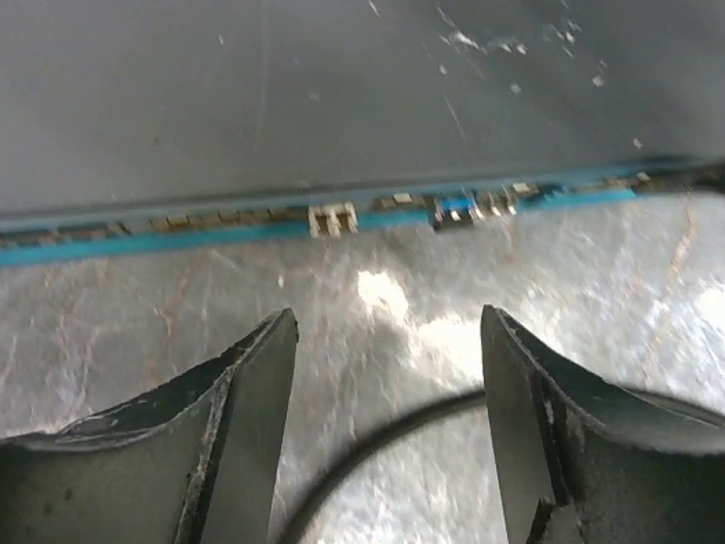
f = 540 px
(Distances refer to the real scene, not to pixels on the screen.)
point (51, 419) to point (539, 114) dist - 7.0 in
lens-to-point (403, 529) distance - 7.3 in
point (652, 153) camera distance - 6.9 in
